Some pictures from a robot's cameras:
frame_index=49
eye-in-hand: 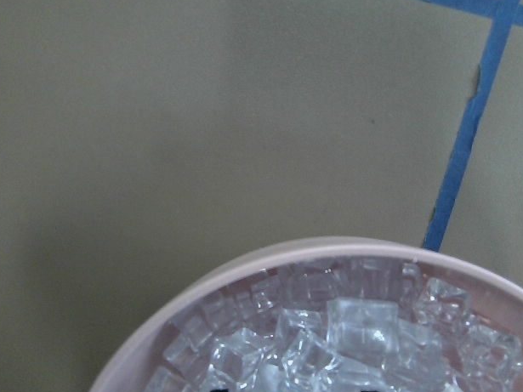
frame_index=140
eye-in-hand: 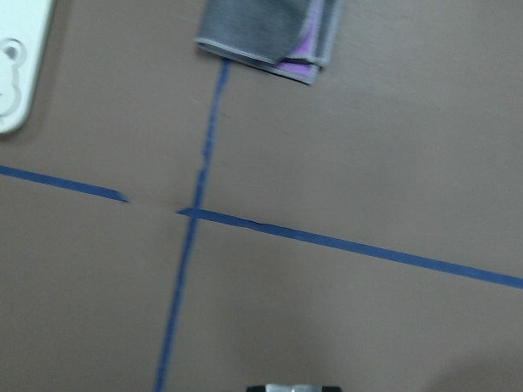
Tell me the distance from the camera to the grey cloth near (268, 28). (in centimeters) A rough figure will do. 41 cm
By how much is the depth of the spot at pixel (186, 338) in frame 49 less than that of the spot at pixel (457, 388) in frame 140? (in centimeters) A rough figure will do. 20 cm
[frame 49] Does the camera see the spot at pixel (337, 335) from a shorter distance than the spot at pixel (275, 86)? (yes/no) yes
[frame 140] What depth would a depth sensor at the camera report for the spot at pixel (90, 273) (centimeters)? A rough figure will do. 42 cm
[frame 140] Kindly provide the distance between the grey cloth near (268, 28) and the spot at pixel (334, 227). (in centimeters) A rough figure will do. 22 cm
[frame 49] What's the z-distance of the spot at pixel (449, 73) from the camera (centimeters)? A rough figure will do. 21 cm
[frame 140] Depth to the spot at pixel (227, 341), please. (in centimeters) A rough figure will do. 40 cm
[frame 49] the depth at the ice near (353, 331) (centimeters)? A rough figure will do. 16 cm
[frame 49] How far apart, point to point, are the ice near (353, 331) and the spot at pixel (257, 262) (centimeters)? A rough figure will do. 7 cm
